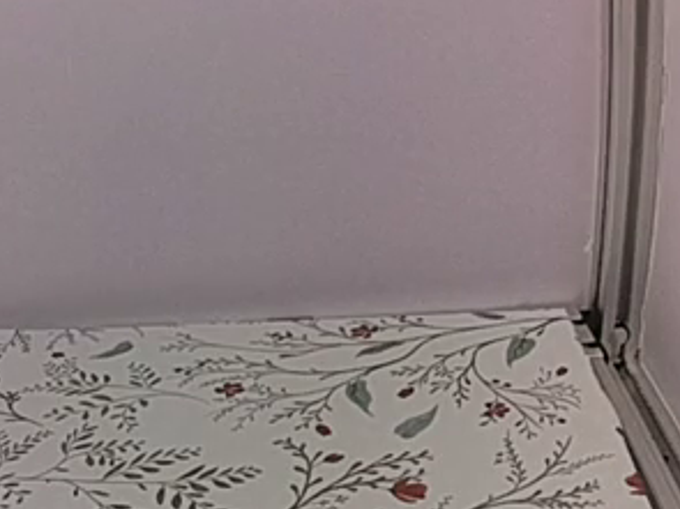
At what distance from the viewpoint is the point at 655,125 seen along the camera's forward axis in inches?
17.32

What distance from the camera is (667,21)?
411 mm

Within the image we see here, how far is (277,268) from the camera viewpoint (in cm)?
50.4

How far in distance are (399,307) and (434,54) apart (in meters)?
0.165

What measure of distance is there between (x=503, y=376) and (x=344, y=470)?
0.364ft

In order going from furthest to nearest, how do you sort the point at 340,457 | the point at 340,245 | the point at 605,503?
1. the point at 340,245
2. the point at 340,457
3. the point at 605,503

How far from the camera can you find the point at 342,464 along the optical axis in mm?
356

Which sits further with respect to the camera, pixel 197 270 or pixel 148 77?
pixel 197 270

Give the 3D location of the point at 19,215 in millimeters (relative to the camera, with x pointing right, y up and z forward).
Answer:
(-210, 27, 489)

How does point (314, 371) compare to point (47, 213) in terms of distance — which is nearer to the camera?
point (314, 371)

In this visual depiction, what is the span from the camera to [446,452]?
358mm

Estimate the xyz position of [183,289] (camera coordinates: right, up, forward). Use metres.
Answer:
(-0.103, -0.022, 0.509)

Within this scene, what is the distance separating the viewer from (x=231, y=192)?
1.590ft

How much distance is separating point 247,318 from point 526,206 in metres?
0.195

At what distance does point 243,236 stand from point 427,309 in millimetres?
129

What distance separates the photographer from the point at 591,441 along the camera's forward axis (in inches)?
14.03

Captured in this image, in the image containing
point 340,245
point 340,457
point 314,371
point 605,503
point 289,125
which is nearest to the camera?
point 605,503

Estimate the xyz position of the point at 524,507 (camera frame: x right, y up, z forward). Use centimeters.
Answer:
(8.0, -10.8, 32.0)

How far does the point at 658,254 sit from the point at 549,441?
0.164 m

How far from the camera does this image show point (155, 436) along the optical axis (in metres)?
0.383

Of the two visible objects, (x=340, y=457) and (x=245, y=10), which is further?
(x=245, y=10)

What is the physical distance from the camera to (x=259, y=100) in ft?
1.515

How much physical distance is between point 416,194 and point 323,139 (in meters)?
0.067
